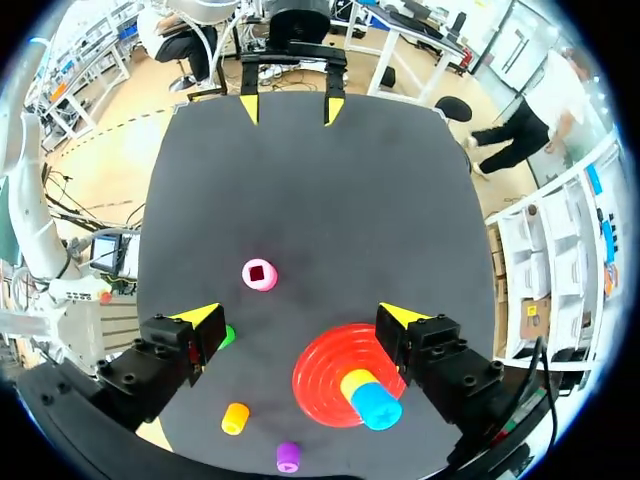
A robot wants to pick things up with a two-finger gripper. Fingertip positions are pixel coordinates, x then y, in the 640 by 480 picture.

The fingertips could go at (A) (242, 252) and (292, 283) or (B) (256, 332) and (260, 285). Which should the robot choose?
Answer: A

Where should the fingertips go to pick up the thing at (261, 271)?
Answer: [[253, 295], [270, 256]]

